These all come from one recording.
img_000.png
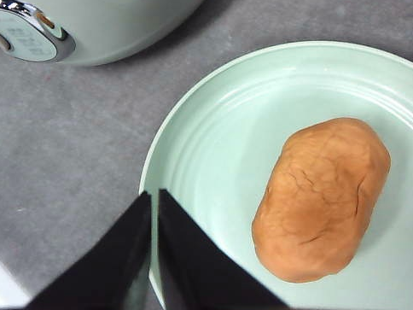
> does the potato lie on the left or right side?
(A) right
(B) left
A
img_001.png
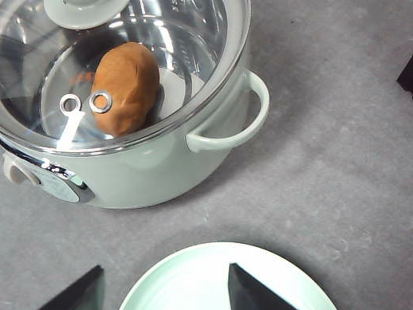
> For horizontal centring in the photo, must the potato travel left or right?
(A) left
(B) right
B
